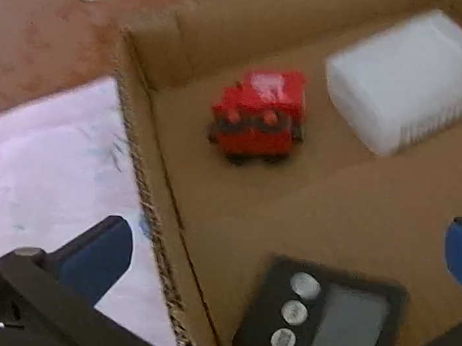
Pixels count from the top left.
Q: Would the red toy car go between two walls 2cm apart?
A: Nope.
